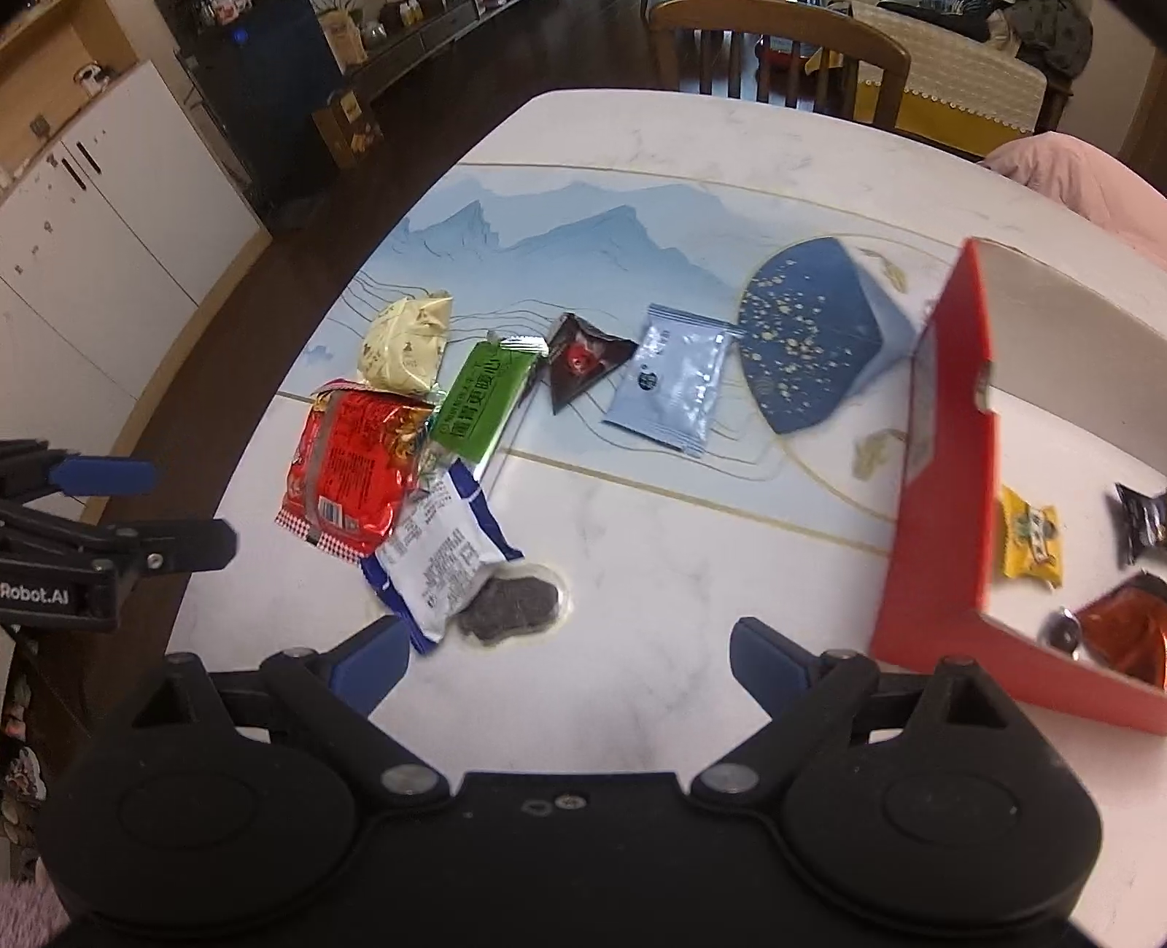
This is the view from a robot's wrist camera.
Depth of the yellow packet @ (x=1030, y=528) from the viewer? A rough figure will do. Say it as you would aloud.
twenty-two centimetres
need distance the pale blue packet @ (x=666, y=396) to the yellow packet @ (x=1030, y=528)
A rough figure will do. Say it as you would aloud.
twenty-three centimetres
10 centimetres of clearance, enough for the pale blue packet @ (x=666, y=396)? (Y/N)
Y
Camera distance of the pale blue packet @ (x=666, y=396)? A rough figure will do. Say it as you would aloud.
thirty-one centimetres
